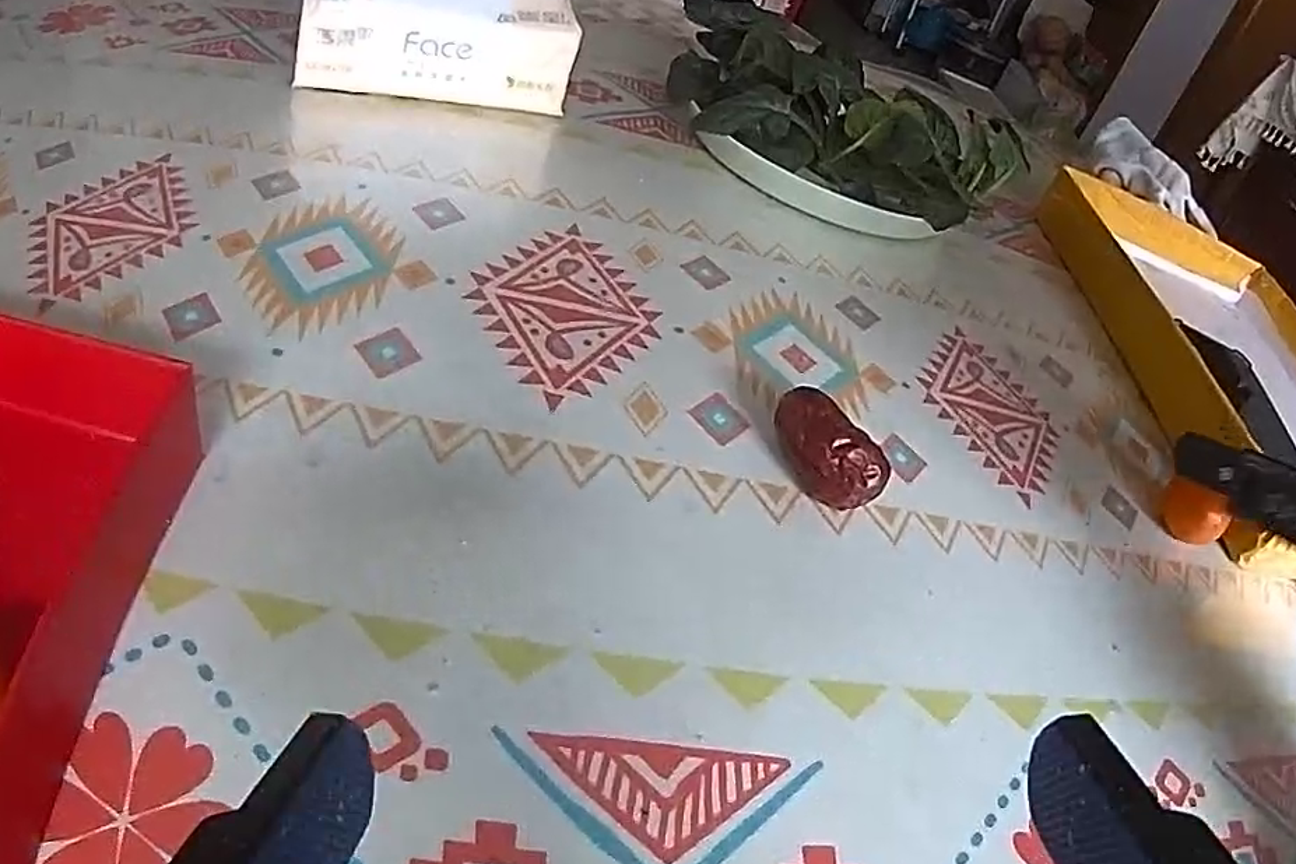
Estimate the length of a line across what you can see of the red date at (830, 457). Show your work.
Real size ≈ 4.4 cm
Edges: (778, 405), (872, 499)
Size in the image = √((872 − 778)² + (499 − 405)²) = 133 px
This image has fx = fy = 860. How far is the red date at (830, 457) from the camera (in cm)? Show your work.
Distance from the camera = focal length × real size / size in the image = 860 × 4.4 / 133 = 28.5 cm
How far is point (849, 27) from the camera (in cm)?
339.5
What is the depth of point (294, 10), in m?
0.426
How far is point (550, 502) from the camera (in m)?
0.246
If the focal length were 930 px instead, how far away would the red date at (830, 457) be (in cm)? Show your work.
Distance from the camera = focal length × real size / size in the image = 930 × 4.4 / 133 = 30.8 cm
